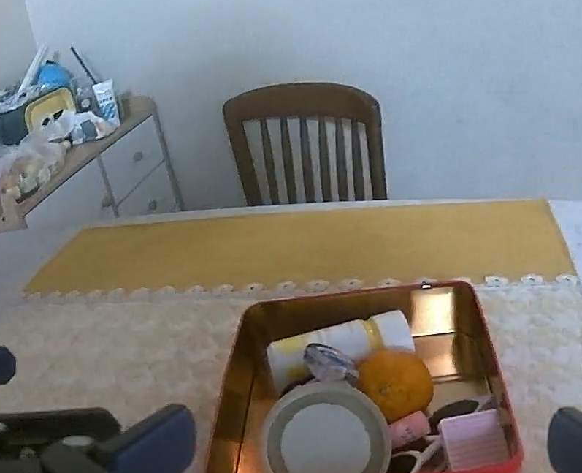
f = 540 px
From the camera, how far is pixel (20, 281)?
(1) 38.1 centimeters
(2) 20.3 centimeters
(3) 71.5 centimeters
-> 3
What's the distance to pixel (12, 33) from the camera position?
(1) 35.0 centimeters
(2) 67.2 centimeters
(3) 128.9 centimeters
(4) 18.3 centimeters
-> 3
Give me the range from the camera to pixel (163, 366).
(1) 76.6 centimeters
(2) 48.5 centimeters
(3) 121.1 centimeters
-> 2
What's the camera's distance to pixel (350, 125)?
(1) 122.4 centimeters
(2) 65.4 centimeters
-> 1
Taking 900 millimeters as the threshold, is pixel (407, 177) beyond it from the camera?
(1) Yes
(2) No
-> 1
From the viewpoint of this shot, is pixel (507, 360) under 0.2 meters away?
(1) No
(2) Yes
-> 1
